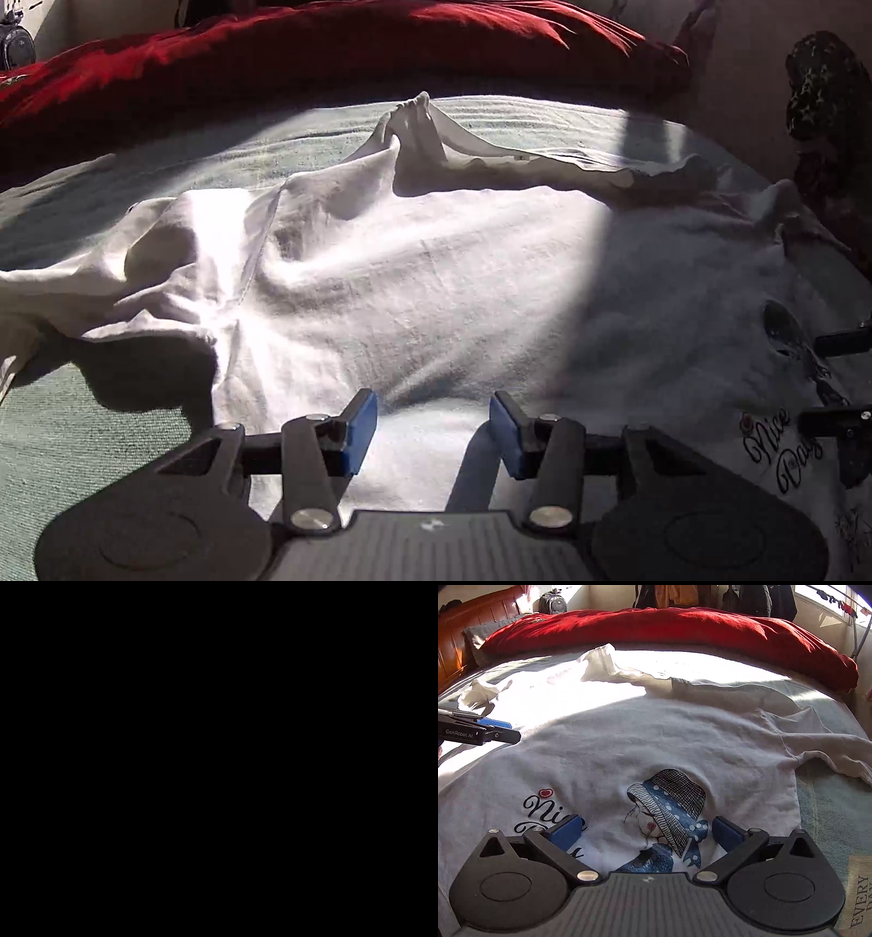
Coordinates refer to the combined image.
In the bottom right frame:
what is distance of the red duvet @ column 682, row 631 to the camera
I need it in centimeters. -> About 48.7 cm
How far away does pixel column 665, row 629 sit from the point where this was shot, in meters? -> About 0.499 m
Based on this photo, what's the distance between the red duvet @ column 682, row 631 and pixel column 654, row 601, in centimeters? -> About 129.7 cm
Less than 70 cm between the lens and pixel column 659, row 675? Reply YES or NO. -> YES
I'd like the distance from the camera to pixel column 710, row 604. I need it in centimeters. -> About 122.6 cm
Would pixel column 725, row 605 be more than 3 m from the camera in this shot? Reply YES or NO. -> NO
